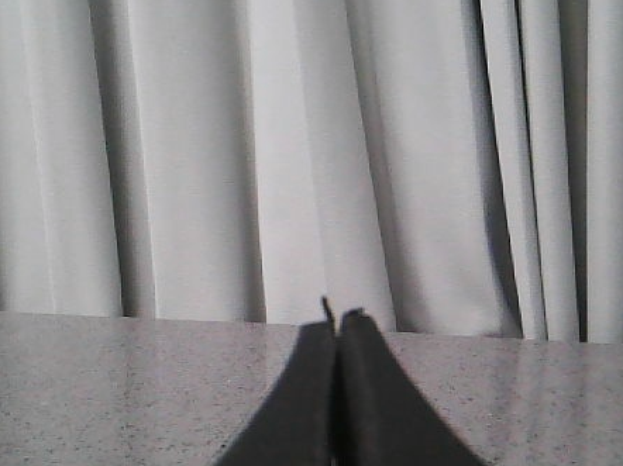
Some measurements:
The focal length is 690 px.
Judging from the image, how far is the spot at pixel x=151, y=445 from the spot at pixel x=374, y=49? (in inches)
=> 16.0 inches.
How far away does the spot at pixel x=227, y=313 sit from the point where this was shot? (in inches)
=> 28.4 inches.
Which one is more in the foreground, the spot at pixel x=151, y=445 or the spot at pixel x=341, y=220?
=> The spot at pixel x=151, y=445.
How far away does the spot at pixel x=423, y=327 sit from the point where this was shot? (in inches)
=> 27.4 inches.
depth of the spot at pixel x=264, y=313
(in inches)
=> 28.8 inches.
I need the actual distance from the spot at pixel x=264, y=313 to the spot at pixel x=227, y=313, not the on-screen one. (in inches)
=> 1.5 inches.
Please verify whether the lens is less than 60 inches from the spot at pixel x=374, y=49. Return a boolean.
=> True
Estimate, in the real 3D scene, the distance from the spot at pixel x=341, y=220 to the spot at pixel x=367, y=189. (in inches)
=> 1.5 inches.
